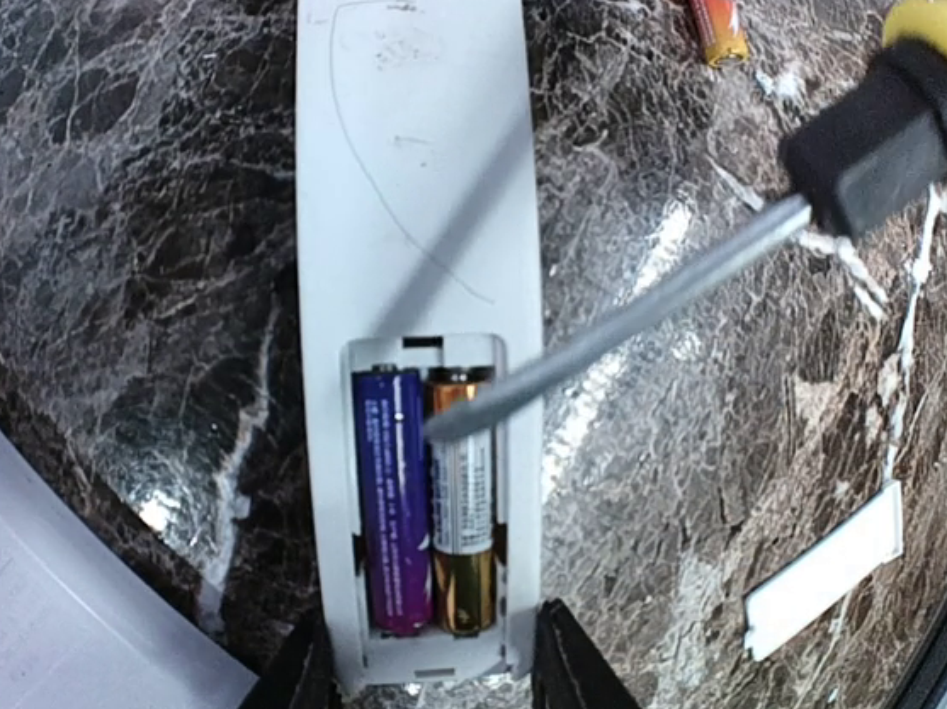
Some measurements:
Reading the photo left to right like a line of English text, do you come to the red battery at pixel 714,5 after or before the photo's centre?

after

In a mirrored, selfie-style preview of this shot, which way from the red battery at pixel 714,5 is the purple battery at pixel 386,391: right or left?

right

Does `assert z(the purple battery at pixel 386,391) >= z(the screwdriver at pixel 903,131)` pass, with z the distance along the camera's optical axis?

yes

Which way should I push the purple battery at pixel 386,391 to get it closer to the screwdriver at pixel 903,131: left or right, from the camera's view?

right

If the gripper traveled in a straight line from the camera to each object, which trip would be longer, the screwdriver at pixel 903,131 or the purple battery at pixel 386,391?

the purple battery

